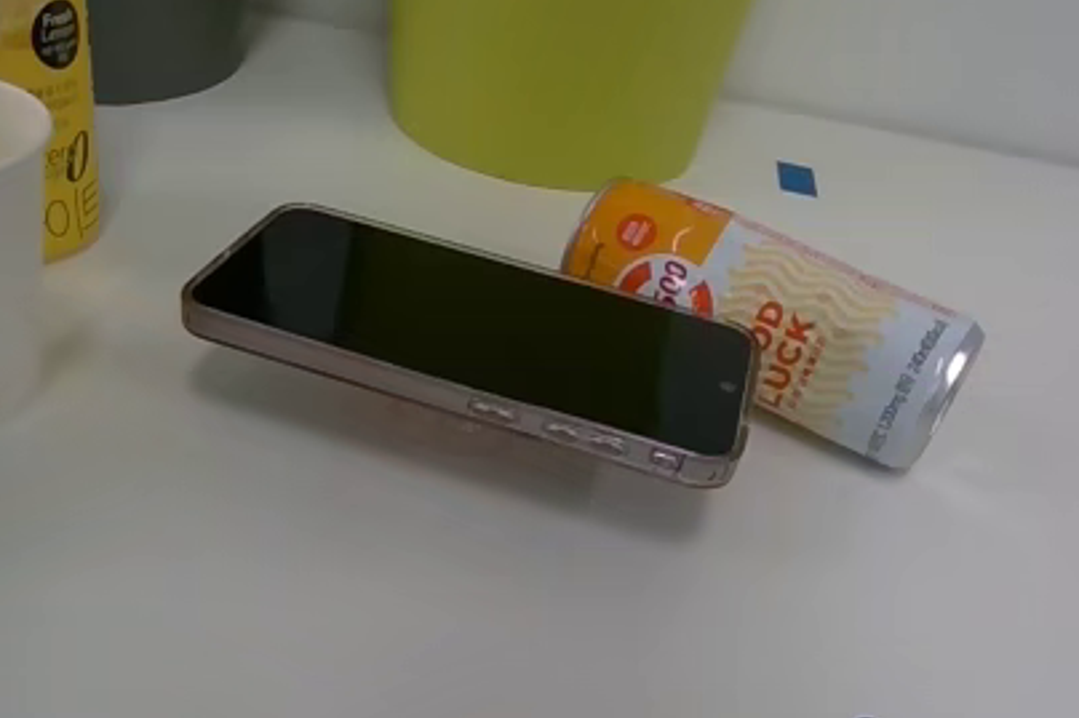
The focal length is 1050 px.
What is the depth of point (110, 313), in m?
0.354
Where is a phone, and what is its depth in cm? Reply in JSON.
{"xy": [594, 369], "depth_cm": 29.5}
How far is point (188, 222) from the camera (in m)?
0.409
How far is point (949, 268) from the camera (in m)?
0.472
